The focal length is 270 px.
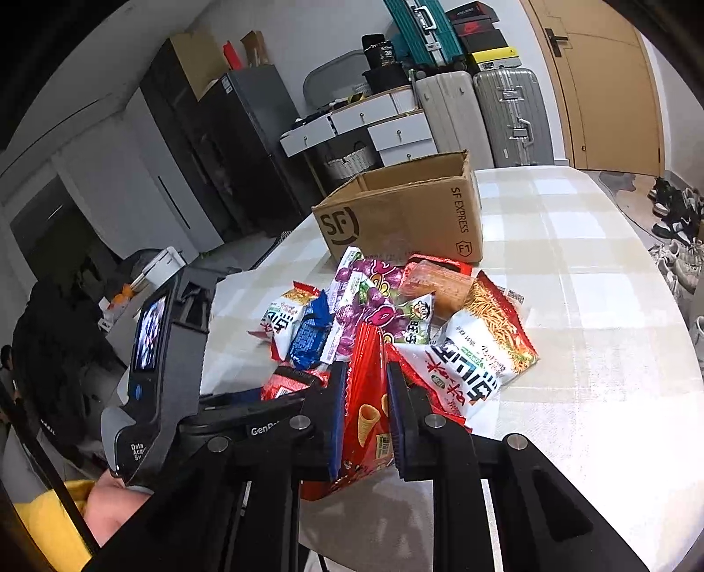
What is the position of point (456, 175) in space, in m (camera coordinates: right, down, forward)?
(0.151, -0.213, 0.391)

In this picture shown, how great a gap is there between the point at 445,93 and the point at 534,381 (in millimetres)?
1670

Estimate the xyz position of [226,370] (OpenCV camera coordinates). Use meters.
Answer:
(-0.199, 0.094, 0.347)

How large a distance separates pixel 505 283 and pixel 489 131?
5.044 ft

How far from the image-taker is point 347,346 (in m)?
0.242

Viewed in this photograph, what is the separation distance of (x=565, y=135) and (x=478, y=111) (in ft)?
3.138

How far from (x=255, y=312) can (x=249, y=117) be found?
2.151 meters

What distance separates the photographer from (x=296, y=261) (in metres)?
0.535

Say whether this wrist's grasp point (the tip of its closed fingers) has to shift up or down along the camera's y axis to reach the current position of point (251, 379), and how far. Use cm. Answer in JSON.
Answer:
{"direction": "down", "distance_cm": 5.7}

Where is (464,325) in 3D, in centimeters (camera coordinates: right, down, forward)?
(7.0, 1.4, 18.1)

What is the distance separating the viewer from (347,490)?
17.5cm

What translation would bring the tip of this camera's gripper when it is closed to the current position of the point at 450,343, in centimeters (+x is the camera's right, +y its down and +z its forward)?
(5.7, -1.1, 4.5)

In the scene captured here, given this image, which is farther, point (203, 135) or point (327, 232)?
point (203, 135)

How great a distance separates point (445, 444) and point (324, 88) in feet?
8.720

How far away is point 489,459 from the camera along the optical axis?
0.198ft

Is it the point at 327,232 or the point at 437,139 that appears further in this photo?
the point at 437,139

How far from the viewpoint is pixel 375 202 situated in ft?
1.013

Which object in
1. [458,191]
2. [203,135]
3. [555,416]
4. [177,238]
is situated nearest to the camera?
[555,416]

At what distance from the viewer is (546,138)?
3.646ft

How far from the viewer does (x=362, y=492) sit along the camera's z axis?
0.170 m

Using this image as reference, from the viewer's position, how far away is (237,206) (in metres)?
2.471

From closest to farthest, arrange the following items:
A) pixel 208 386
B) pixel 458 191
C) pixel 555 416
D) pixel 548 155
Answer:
pixel 555 416 → pixel 458 191 → pixel 208 386 → pixel 548 155

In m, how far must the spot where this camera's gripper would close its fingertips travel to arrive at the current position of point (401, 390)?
0.041

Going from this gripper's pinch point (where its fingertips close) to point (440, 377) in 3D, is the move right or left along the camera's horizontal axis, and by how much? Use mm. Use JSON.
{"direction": "right", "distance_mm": 52}

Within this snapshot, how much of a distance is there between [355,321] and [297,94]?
2.749 metres

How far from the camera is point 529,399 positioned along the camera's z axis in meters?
0.175

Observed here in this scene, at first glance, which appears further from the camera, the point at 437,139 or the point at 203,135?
the point at 203,135
